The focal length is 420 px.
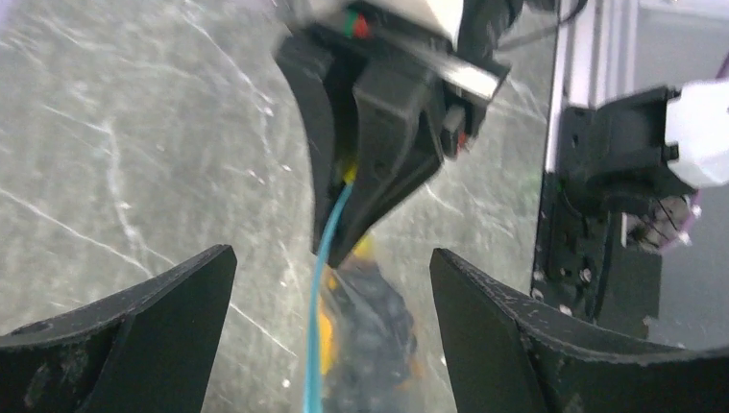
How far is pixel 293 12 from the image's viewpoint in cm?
13.6

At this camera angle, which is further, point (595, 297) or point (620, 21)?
point (620, 21)

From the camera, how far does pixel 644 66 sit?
496 mm

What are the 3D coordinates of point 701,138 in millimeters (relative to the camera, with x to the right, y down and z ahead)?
(228, -46, 288)

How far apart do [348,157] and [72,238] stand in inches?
16.78

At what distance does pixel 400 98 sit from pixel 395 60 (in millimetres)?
13

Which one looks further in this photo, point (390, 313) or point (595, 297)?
point (595, 297)

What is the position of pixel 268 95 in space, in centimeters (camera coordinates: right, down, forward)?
(-11.5, -13.3, 49.3)

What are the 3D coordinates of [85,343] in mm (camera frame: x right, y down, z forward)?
(-46, 23, 66)

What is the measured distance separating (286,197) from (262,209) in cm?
3.0

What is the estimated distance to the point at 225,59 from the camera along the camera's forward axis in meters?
0.508

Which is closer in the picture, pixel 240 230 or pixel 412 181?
pixel 412 181

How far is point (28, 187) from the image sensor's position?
46.8cm

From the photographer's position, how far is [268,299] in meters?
0.431

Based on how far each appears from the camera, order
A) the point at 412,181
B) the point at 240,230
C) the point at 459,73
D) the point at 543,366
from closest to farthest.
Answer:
the point at 543,366, the point at 459,73, the point at 412,181, the point at 240,230

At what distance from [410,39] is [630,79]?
47.2cm

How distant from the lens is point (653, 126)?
31.6 centimetres

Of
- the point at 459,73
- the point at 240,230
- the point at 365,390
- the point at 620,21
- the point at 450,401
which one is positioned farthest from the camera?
the point at 620,21

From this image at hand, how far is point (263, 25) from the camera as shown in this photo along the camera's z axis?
20.46 inches

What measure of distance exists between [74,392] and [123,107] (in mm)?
521

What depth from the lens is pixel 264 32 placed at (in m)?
0.517

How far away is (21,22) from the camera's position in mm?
530

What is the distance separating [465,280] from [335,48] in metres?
0.085
